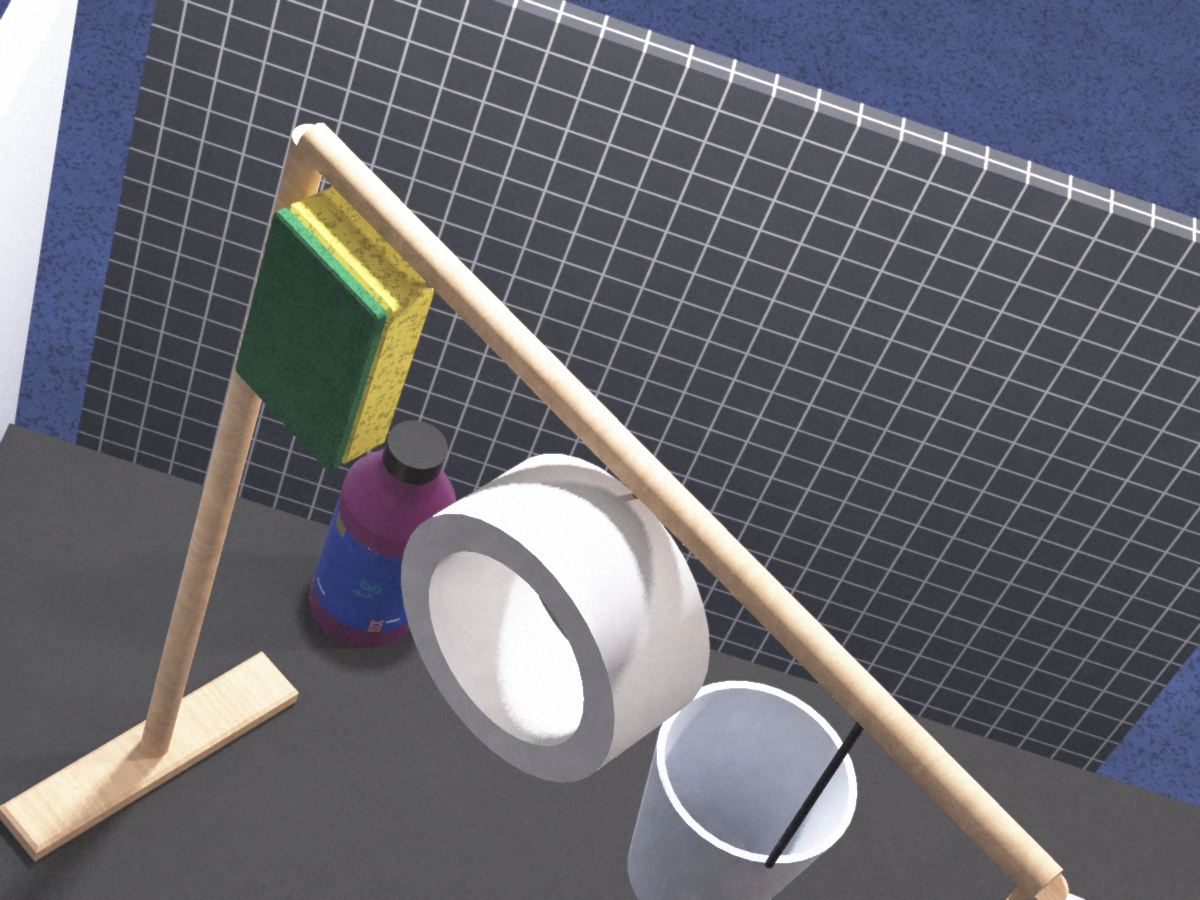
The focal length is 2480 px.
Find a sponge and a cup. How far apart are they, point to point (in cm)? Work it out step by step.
Sponge: pixel (332, 328), depth: about 89.1 cm
Cup: pixel (737, 796), depth: about 96.9 cm
Gap in the image plane: about 23.3 cm
Depth gap = 96.9 - 89.1 = 7.8 cm
Straight-line distance = sqrt(gap in the image plane^2 + depth gap^2) = sqrt(23.3^2 + 7.8^2) = 24.6 cm
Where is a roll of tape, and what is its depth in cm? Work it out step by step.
Pixel: (591, 593)
Edge pixels: (478, 490), (635, 742)
Apparent size = sqrt((635 - 478)^2 + (742 - 490)^2) = 297 px
Real size: about 10.2 cm
Depth = focal length * real size / apparent size = 2480 * 10.2 / 297 = 85.2 cm
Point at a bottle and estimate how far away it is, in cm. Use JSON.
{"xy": [378, 535], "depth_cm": 122.5}
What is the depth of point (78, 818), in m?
1.18
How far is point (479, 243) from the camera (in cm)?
154.9
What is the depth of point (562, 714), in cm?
88.8
